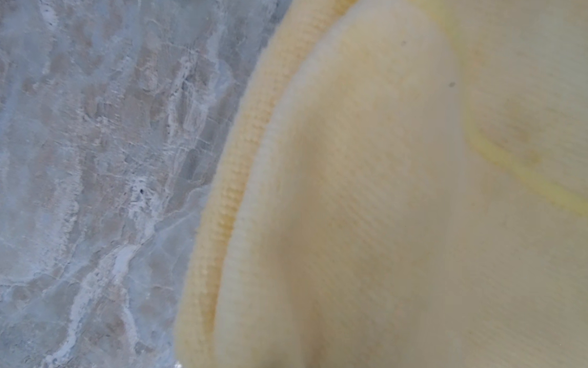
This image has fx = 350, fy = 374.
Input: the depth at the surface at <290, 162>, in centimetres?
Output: 7.8
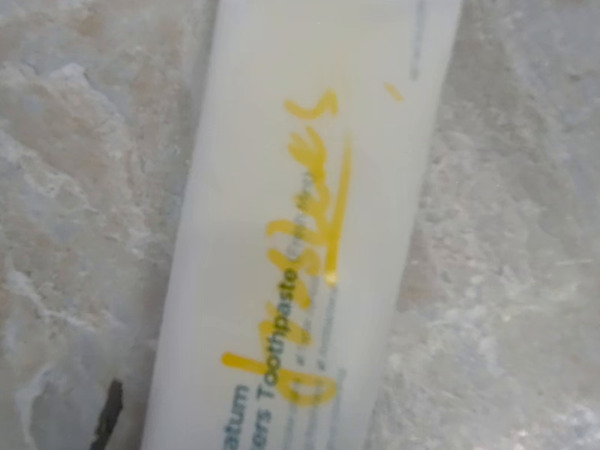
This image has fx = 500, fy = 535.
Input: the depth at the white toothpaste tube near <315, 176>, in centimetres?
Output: 9.2
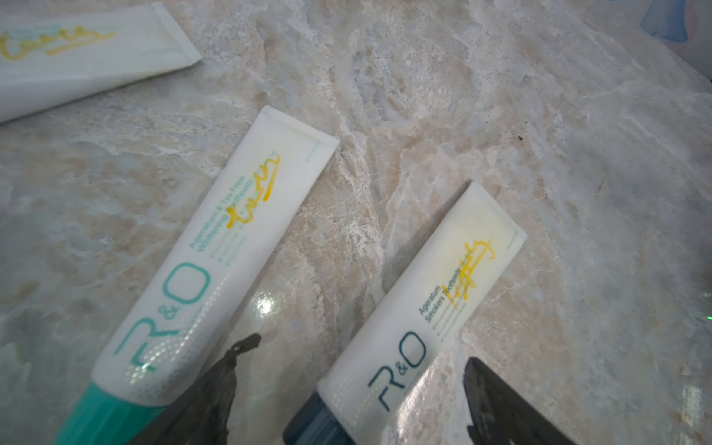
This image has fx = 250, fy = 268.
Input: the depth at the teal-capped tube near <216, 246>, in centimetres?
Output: 10.3
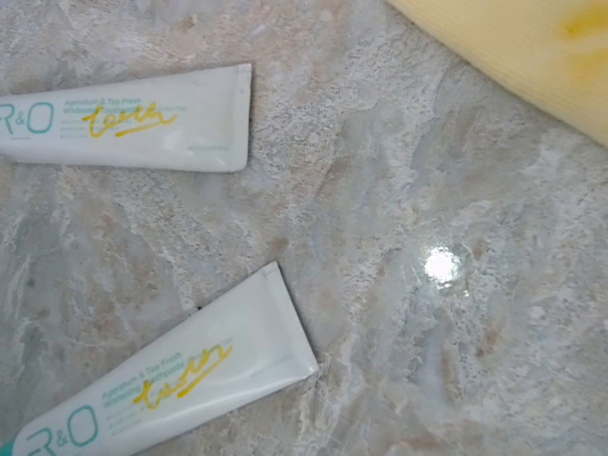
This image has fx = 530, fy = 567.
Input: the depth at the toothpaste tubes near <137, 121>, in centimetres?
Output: 27.1
